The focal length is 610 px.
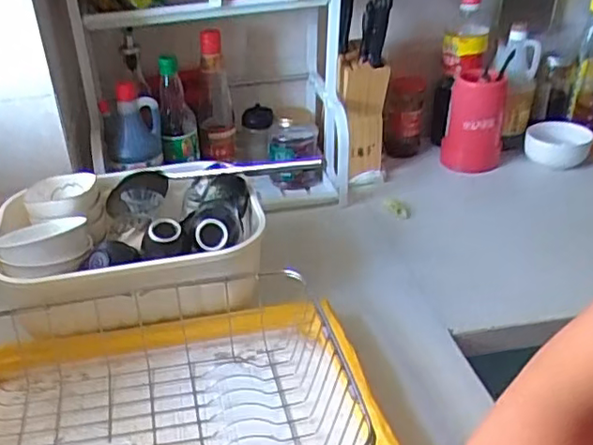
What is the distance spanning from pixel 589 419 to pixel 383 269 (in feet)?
1.851

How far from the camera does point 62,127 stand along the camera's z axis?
0.866m

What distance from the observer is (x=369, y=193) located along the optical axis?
1.089 m

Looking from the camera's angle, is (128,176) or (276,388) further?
(128,176)

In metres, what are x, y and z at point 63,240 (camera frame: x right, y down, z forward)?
(-0.274, 0.021, 0.695)

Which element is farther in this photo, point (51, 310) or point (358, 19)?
point (358, 19)

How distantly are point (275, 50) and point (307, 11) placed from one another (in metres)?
0.096

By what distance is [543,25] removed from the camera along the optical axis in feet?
4.120

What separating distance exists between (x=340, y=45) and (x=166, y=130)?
14.10 inches

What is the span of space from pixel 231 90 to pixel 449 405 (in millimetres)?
749

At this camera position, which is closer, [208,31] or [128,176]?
[128,176]

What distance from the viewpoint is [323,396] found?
0.617 meters

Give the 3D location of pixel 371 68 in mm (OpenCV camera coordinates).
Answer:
(120, -253, 1052)

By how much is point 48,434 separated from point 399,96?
86.2 centimetres

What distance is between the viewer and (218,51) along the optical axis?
1.127 metres

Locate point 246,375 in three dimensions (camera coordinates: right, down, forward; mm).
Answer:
(-56, 171, 673)

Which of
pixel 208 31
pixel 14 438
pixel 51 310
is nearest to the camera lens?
pixel 14 438

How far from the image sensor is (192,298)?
70.5 cm

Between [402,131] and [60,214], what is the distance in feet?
2.221

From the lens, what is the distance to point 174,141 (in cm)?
102.0

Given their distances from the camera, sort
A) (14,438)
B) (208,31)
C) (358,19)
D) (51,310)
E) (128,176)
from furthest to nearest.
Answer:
(358,19)
(208,31)
(128,176)
(51,310)
(14,438)

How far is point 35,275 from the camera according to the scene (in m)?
0.657

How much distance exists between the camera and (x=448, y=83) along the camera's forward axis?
1.227 m
